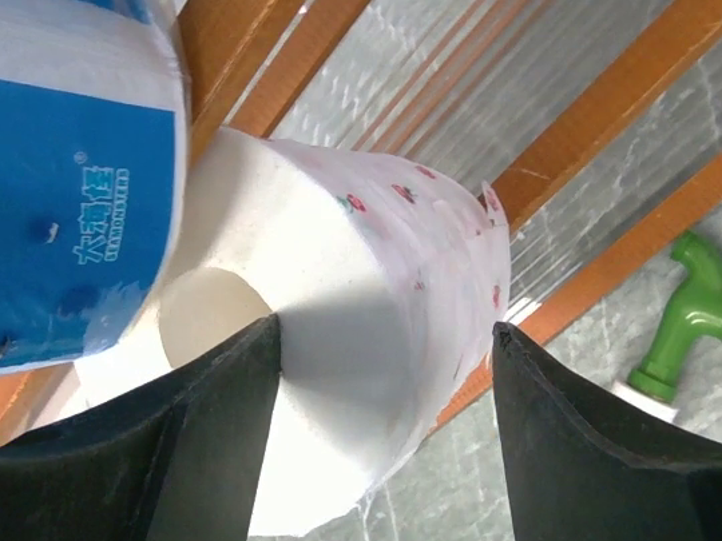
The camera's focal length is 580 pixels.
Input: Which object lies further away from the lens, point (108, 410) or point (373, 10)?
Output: point (373, 10)
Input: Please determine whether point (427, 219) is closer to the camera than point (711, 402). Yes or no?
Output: yes
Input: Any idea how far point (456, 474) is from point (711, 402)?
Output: roughly 187 mm
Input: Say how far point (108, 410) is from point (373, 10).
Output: roughly 411 mm
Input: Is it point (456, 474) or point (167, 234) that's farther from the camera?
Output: point (456, 474)
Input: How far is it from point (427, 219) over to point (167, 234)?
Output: roughly 72 mm
